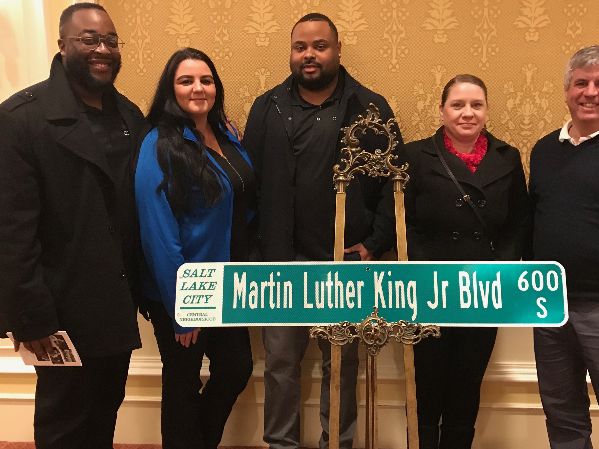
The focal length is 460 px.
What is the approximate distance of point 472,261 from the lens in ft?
4.28

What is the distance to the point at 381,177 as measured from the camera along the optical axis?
1.90 meters

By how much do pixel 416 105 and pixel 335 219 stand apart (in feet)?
2.88

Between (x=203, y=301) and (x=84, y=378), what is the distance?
0.69 m

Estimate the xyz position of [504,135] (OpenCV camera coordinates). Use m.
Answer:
(1.02, -0.44, 2.23)

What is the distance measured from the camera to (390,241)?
1.97 m

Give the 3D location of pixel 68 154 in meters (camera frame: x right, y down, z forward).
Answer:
(-0.78, -0.24, 1.57)

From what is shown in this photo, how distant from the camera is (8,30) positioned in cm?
227

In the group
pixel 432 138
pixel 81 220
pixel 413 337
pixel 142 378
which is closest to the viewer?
pixel 413 337

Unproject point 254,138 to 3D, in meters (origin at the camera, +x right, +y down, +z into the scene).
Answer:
(-0.20, -0.38, 2.03)

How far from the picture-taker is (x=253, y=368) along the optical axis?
2.30m

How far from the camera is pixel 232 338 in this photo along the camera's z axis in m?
1.98

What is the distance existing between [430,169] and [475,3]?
92 centimetres

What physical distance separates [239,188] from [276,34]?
909mm

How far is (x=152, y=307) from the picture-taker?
6.05 ft

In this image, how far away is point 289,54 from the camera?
7.49 feet

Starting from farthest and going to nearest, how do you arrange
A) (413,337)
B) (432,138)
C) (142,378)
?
(142,378), (432,138), (413,337)

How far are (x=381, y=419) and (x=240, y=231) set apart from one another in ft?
4.28

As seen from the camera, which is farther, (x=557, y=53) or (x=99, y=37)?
(x=557, y=53)

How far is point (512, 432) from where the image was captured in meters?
2.35

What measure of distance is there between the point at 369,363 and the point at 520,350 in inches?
49.1

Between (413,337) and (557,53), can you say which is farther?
(557,53)

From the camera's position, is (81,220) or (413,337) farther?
(81,220)
